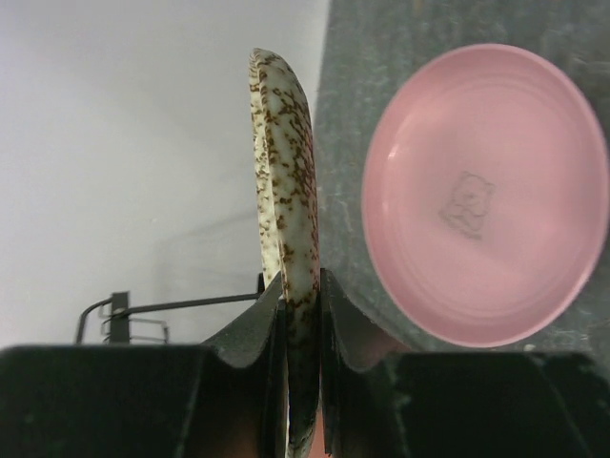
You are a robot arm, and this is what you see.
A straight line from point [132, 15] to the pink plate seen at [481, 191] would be 40 cm long.
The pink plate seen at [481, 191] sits 26 cm from the camera.
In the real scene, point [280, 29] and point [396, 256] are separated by 33 cm, point to point.
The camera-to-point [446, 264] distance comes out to 29 cm.
